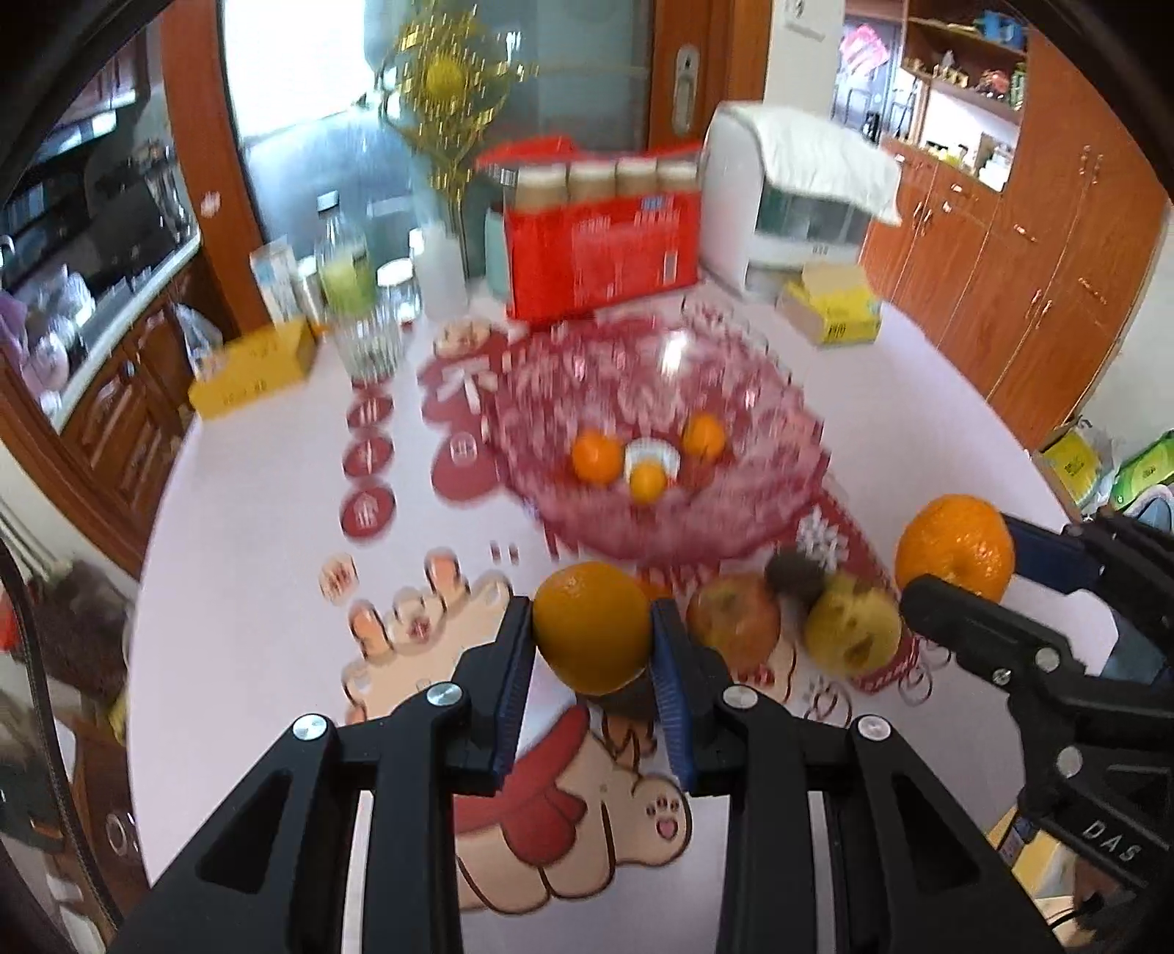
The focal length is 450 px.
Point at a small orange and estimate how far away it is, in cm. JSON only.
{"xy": [591, 626], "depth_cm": 10.4}
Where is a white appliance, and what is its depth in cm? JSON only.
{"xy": [793, 199], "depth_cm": 45.9}
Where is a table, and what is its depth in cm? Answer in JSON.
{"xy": [243, 602], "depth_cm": 30.9}
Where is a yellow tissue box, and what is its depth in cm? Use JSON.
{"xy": [833, 309], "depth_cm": 50.5}
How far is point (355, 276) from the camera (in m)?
0.47
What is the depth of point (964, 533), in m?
0.10
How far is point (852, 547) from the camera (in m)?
0.35
